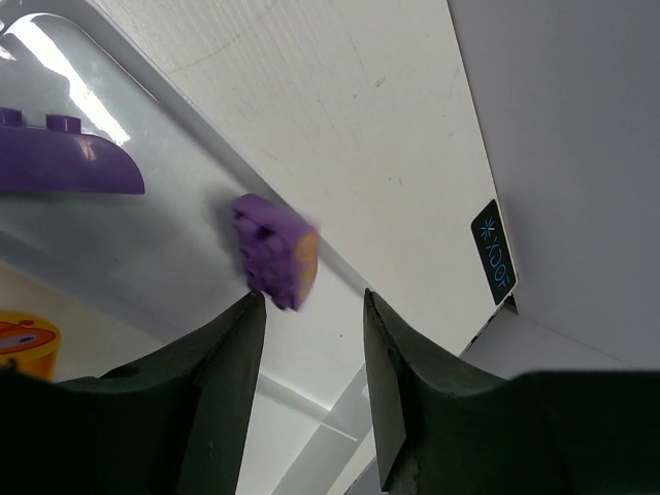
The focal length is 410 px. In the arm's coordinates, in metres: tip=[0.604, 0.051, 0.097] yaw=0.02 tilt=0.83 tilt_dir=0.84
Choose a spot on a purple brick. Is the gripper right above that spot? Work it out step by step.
Purple brick: at (278, 242)
Going straight down, the gripper lands at: (258, 264)
Gap right in the picture ≈ 0.003 m
Gap up in the picture ≈ 0.013 m
Picture right, in the arm's axes = (cos(yaw), sin(yaw)) = (cos(0.02), sin(0.02)) = (1.000, 0.020)
Picture up, in the arm's axes = (-sin(yaw), cos(yaw)) = (-0.020, 1.000)
Move = gap right × picture right + gap up × picture up = 0.003 × (1.000, 0.020) + 0.013 × (-0.020, 1.000) = (0.003, 0.013) m
Goal = tip + move = (0.604, 0.051) + (0.003, 0.013) = (0.607, 0.064) m
Distance to move = √(0.003² + 0.013²) = 0.013 m
Lined up (within 0.02 m)? 0.013 < 0.02, so yes
